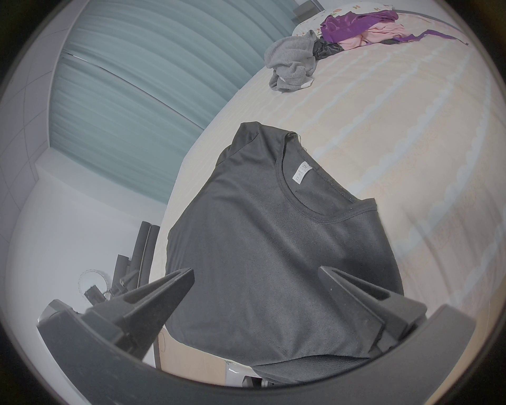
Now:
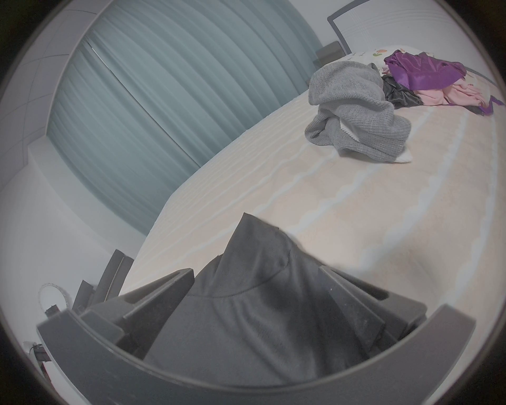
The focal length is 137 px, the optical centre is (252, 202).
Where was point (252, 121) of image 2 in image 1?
[244, 82]
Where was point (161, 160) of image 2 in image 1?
[169, 132]
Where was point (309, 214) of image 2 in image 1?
[264, 119]
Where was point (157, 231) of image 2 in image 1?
[182, 180]
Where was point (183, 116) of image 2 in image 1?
[181, 89]
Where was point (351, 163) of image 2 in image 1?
[285, 95]
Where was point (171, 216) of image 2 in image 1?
[191, 165]
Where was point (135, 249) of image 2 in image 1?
[159, 218]
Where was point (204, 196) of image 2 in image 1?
[215, 139]
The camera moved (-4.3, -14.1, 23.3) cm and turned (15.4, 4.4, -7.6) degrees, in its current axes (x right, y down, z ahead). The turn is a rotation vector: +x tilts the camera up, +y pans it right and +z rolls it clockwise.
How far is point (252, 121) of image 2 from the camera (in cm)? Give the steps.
In image 1: (244, 82)
Lens distortion: too large to triangulate
Depth by eye: about 113.5 cm
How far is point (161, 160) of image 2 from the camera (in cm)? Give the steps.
In image 1: (169, 132)
Lens distortion: too large to triangulate
Depth by eye: about 125.9 cm
